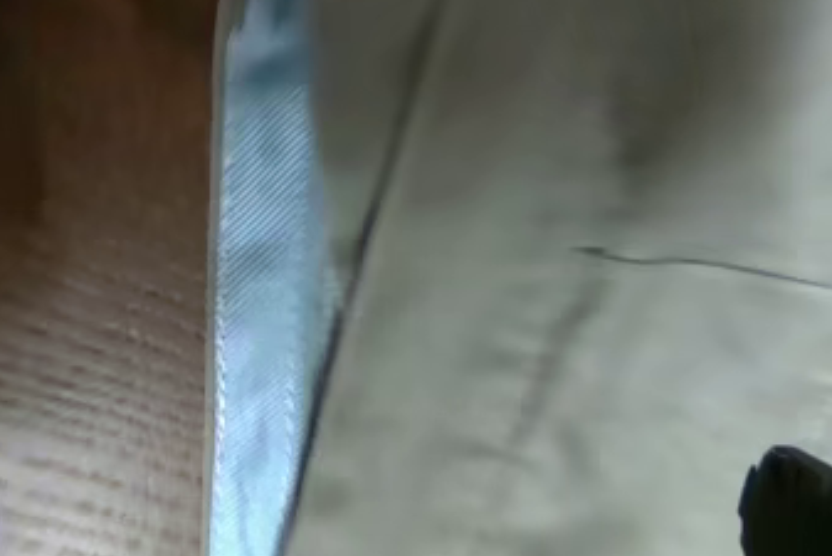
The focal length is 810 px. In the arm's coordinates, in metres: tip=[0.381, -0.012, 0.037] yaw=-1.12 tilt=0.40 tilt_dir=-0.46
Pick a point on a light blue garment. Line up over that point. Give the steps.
Light blue garment: at (277, 300)
Spot straight below the gripper: (276, 347)
Gap right in the picture: about 0.000 m
Gap up in the picture: about 0.009 m
Picture right, in the arm's axes = (cos(yaw), sin(yaw)) = (cos(-1.12), sin(-1.12)) = (0.436, -0.900)
Picture up, in the arm's axes = (-sin(yaw), cos(yaw)) = (0.900, 0.436)
Move = gap right * picture right + gap up * picture up = 0.000 * (0.436, -0.900) + 0.009 * (0.900, 0.436) = (0.008, 0.004) m
Target = tip + move = (0.381, -0.012) + (0.008, 0.004) = (0.389, -0.008) m
Length of the move = sqrt(0.008^2 + 0.004^2) = 0.009 m
Lined up already (within 0.02 m)? 0.009 < 0.02, so yes
